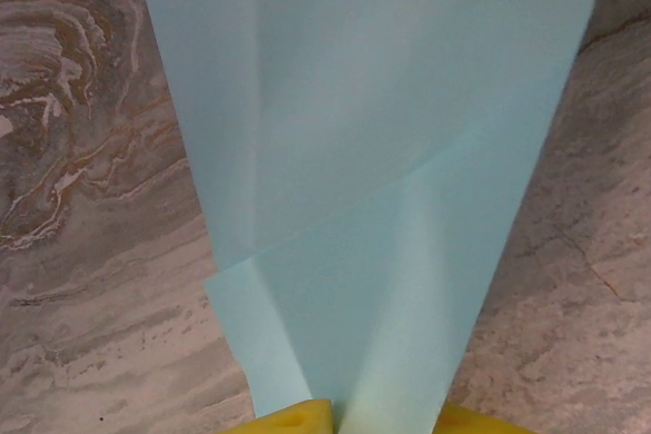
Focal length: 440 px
Figure out the three-component gripper-frame offset to the light-blue paper at pixel (x=364, y=128). Answer in inches. Round it. Use a full sentence. -> The TCP reaches the light-blue paper at pixel (x=364, y=128) after a tool-frame translation of 0 inches left, 2 inches up and 2 inches forward.
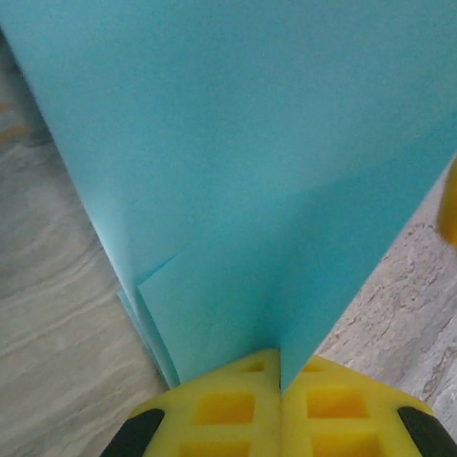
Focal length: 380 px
Figure out the three-component gripper-frame offset to the light-blue paper at pixel (x=251, y=145). Answer in inches. Round it. Use a full sentence. -> The TCP reaches the light-blue paper at pixel (x=251, y=145) after a tool-frame translation of 0 inches left, 2 inches up and 0 inches forward.
